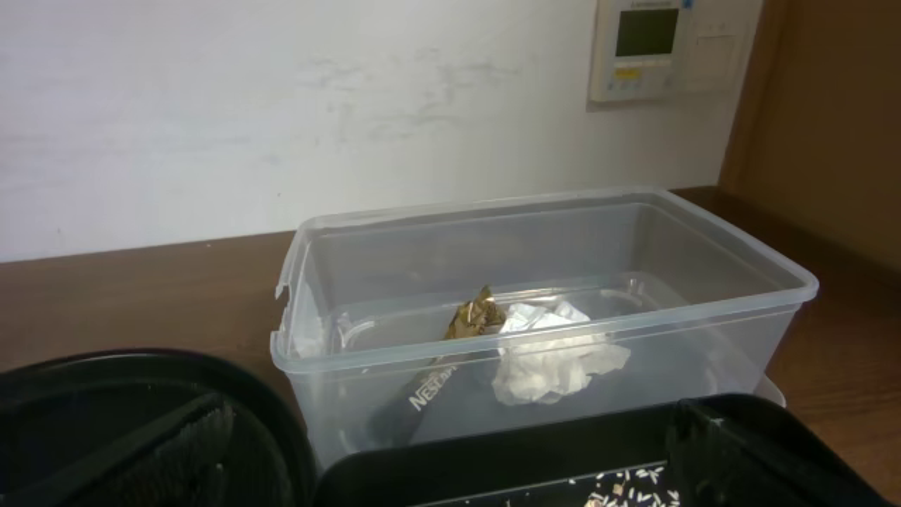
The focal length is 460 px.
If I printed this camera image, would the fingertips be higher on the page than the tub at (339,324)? No.
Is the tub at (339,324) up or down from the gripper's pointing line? Down.
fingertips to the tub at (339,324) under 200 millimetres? No.
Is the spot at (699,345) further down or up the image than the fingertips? Up.
